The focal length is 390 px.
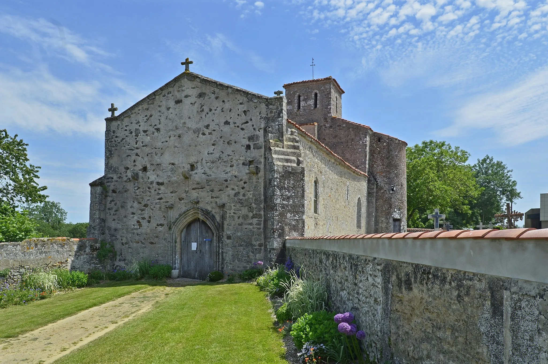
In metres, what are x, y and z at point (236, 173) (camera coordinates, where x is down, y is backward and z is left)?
(-0.31, -14.04, 1.37)

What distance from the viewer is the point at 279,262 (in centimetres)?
1279

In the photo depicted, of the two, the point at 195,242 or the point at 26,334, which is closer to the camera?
the point at 26,334

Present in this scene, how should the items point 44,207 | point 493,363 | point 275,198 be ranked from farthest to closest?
point 44,207
point 275,198
point 493,363

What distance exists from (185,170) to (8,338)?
7.92 metres

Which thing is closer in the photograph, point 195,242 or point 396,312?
point 396,312

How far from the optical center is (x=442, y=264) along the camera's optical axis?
3.54m

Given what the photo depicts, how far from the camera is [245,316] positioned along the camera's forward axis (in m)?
8.37

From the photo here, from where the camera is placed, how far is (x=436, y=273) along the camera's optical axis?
369cm

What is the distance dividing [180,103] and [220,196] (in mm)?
4032

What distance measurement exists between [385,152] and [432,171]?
473 inches

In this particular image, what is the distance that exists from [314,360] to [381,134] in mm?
22634

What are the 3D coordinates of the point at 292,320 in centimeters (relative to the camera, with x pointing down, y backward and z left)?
(265, -742, -35)

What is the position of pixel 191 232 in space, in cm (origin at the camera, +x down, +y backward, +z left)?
(192, -1479, 315)

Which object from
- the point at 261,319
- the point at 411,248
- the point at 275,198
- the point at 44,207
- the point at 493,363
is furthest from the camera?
the point at 44,207

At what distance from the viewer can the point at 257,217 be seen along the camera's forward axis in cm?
1370

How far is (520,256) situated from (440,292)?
1041 millimetres

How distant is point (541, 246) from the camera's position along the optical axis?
254cm

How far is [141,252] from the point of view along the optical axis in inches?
585

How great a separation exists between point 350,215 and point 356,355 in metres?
16.6

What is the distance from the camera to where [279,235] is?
1299cm

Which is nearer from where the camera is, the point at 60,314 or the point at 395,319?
the point at 395,319

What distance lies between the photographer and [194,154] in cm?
1455
